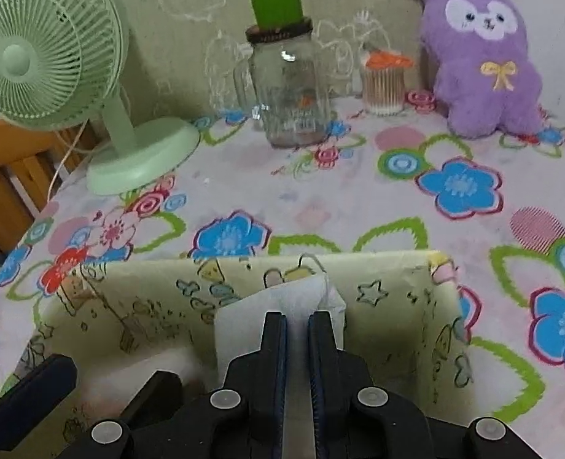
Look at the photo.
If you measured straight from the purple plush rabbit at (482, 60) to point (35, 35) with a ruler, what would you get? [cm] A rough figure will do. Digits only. 46
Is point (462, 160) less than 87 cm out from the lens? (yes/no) Yes
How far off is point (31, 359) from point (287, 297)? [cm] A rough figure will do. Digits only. 13
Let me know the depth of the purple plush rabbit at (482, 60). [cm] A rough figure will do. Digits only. 34
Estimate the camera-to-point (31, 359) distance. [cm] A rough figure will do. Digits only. 15
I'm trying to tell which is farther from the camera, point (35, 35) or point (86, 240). point (86, 240)
